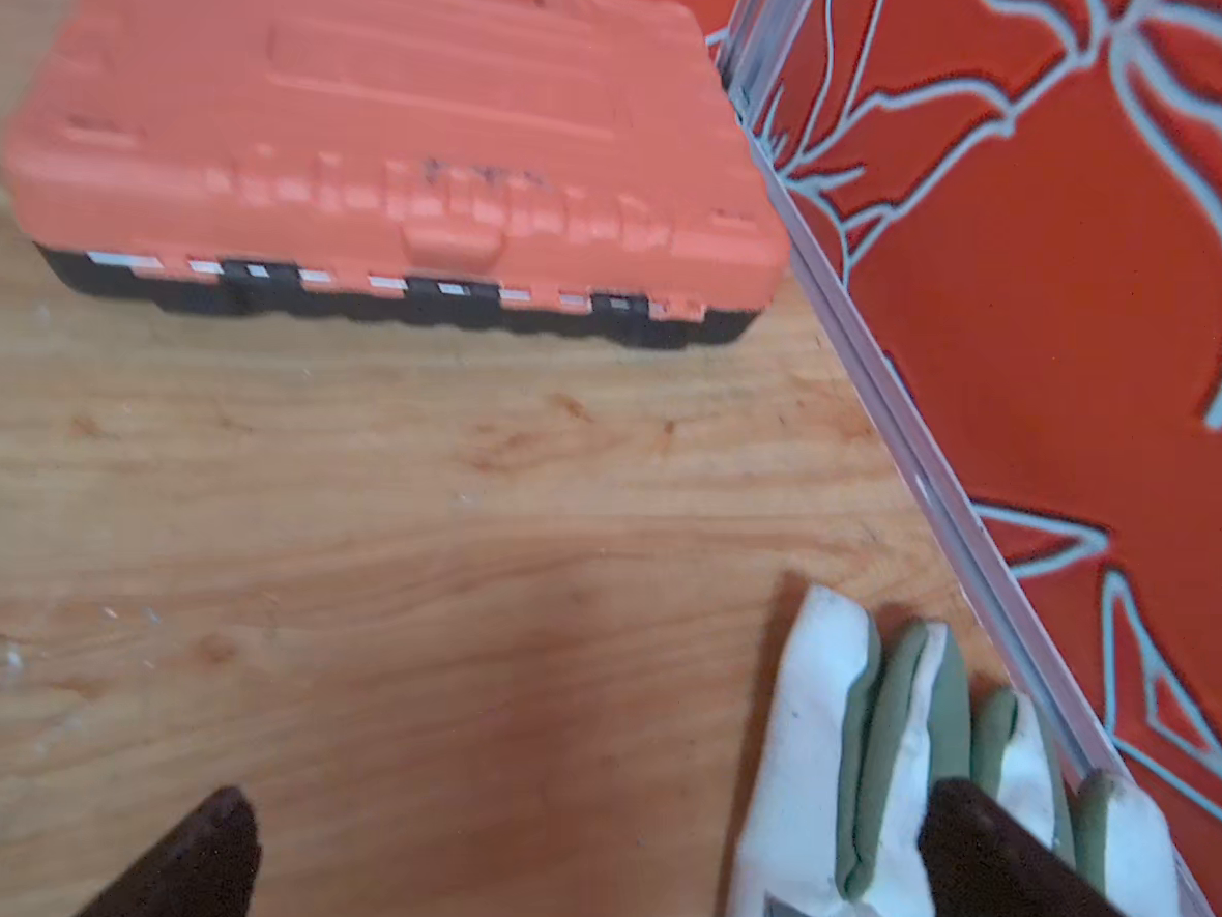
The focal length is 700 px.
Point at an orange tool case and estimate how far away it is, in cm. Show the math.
Pixel: (297, 132)
Endpoints: (35, 77), (769, 204)
Apparent size = √((769 - 35)² + (204 - 77)²) = 745 px
True size ≈ 25.9 cm
Distance = focal length × true size / apparent size = 700 × 25.9 / 745 = 24.3 cm
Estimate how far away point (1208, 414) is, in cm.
26.0
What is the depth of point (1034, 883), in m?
0.074
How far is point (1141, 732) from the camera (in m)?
0.287
